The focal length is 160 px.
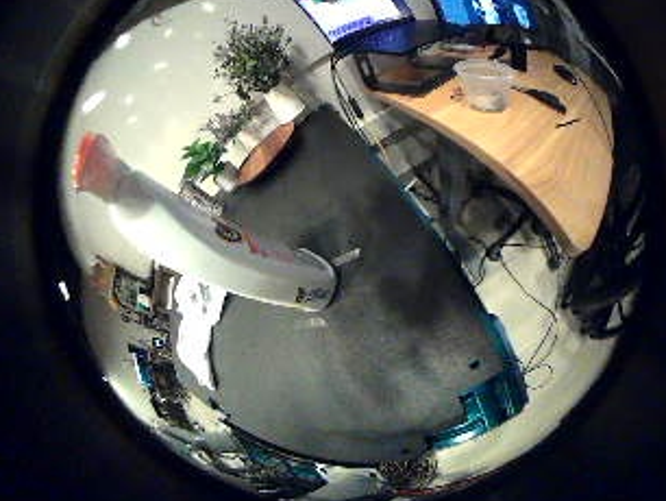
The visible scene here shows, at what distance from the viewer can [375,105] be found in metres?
0.514

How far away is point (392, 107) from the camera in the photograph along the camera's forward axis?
19.87 inches

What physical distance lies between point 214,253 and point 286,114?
1.798 feet

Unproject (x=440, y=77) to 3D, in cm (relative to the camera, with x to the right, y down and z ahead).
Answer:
(27.2, -42.3, 20.1)

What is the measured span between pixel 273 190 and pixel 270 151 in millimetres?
155

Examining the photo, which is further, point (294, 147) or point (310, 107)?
point (310, 107)

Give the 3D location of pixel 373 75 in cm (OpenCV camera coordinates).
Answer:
(11.1, -52.0, 29.9)

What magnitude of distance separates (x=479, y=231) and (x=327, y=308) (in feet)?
3.246

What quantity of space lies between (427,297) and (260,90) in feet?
2.196

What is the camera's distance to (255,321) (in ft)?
0.857

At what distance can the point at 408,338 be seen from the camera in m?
0.146

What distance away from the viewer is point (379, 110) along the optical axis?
0.532 m

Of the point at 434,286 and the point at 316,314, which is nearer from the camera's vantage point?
the point at 434,286

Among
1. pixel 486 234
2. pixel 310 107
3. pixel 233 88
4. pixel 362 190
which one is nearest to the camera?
pixel 362 190

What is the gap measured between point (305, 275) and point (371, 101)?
0.753m

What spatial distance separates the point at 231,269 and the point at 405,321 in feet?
0.510

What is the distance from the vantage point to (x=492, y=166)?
142 millimetres

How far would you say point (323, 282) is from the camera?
0.173m

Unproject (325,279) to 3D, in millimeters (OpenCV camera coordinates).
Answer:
(-8, 32, 178)

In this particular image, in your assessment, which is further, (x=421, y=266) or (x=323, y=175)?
(x=323, y=175)

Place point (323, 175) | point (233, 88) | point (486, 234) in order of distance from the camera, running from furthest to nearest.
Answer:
point (486, 234) → point (233, 88) → point (323, 175)

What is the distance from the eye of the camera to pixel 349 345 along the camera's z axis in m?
0.174

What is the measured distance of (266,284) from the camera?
0.117 m
